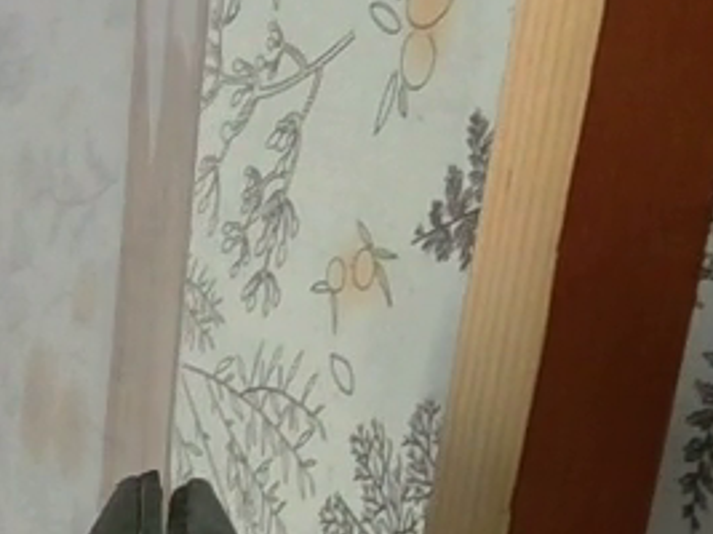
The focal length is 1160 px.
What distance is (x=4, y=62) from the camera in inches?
16.80

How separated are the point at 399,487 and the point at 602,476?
0.169 ft

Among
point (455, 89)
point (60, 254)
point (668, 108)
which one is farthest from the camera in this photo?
point (60, 254)

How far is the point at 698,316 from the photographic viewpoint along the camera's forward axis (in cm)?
12.9

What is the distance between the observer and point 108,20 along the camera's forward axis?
0.322m

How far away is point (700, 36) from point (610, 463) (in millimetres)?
45

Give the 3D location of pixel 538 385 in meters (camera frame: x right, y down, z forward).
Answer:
(0.018, 0.012, 0.121)

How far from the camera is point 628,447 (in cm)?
12.8

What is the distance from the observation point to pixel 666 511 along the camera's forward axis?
0.130 meters

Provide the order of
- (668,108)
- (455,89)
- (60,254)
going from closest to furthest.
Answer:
(668,108), (455,89), (60,254)

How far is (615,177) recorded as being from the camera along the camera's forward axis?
4.79 inches

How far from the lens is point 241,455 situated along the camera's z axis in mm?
221

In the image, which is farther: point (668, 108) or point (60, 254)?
point (60, 254)

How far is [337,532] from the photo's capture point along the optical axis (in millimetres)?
188

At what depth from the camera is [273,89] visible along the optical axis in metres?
0.224

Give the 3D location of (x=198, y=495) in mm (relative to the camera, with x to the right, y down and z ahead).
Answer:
(-18, 26, 130)

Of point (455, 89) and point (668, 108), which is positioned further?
point (455, 89)

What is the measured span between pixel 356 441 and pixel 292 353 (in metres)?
0.028

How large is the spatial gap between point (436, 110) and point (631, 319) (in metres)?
0.060

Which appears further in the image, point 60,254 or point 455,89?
point 60,254

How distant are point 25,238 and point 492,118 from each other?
0.825 ft

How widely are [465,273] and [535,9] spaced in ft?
0.161

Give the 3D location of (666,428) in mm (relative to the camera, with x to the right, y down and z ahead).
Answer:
(33, 18, 130)
